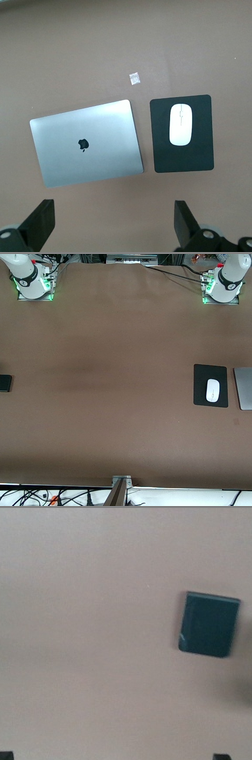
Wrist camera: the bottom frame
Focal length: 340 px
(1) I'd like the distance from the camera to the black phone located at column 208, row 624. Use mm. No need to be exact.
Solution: Around 465 mm
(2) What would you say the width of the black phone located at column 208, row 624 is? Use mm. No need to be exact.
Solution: Around 74 mm
